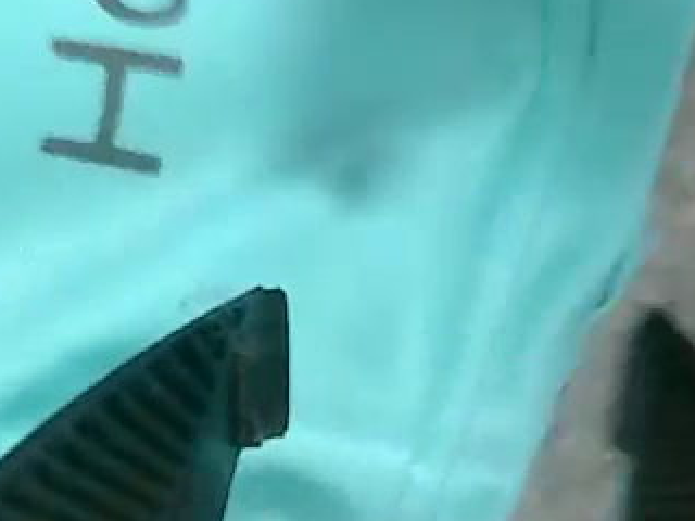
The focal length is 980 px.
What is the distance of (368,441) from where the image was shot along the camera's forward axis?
0.190 metres

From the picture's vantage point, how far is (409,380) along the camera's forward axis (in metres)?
0.180

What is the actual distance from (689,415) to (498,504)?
0.097 m

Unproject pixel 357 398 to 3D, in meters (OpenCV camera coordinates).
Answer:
(0.002, 0.025, 0.184)

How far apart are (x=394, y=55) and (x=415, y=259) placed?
3.7 cm

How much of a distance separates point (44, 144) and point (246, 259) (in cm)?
3.8

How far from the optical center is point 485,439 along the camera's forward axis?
187 millimetres

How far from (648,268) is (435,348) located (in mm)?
40

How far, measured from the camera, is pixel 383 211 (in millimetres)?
161

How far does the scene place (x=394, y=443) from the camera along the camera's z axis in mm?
190

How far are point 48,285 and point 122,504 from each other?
7.5 cm

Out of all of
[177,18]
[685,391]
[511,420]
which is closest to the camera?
[685,391]

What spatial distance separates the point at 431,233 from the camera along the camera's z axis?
163mm

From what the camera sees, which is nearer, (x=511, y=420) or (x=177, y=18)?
(x=177, y=18)

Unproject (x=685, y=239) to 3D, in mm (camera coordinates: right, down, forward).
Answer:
(58, -4, 173)

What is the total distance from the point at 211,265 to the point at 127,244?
1.4cm

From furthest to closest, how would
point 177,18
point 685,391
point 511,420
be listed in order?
point 511,420, point 177,18, point 685,391

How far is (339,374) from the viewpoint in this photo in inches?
7.12

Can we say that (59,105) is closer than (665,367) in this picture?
No

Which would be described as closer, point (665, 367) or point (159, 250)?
point (665, 367)

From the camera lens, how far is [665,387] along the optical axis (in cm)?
11.2

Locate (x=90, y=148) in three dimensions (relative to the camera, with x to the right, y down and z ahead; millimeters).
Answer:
(-42, -18, 158)

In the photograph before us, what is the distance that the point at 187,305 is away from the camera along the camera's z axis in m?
0.166
